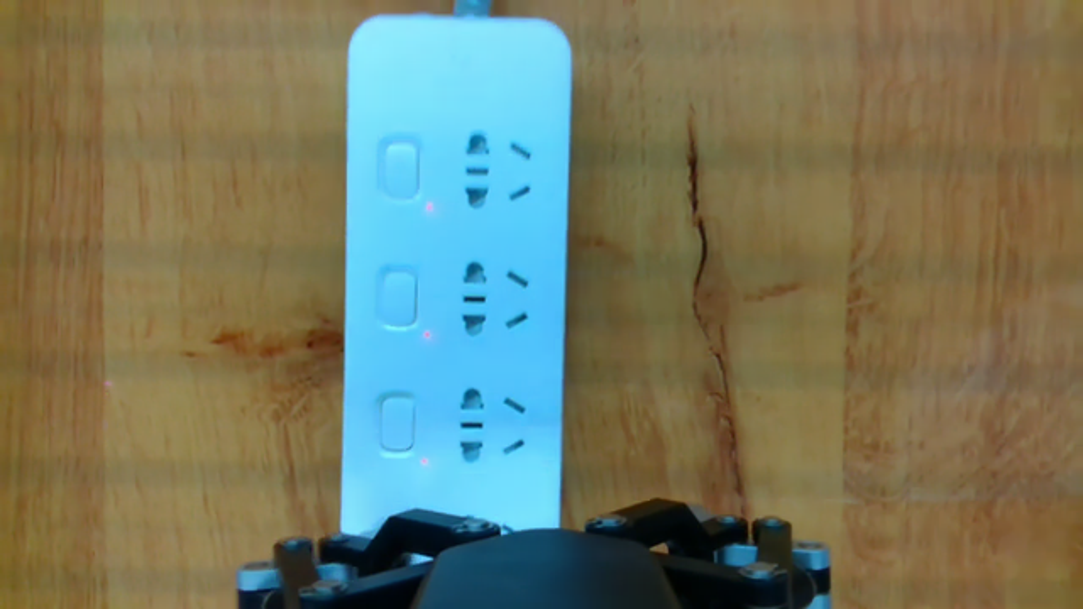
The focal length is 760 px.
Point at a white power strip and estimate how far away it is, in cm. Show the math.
Pixel: (461, 78)
Edge pixels: (348, 274), (566, 277)
Span in pixels = √((566 - 348)² + (277 - 274)²) = 218 px
Real span ≈ 7.3 cm
Depth = focal length · real span / span in pixels = 760 · 7.3 / 218 = 25.4 cm
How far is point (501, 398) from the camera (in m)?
0.256
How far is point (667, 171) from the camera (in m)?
0.282
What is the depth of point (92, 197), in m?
0.283
